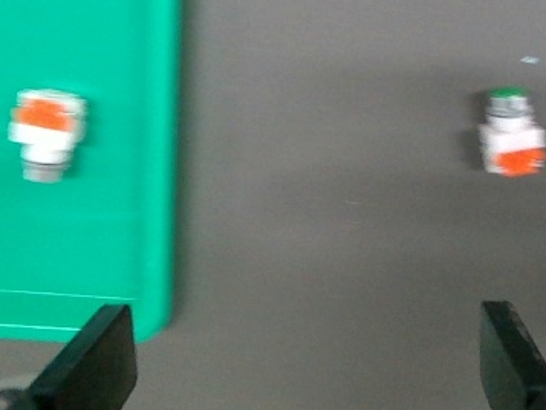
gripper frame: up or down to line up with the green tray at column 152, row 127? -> up
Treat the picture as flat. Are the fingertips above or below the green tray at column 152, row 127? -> below
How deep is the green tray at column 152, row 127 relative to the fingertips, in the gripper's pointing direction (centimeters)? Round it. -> 26 cm
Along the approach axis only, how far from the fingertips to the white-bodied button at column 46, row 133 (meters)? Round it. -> 0.26 m
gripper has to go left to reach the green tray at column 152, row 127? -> yes
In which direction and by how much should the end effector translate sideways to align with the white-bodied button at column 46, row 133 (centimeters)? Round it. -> left by 20 cm
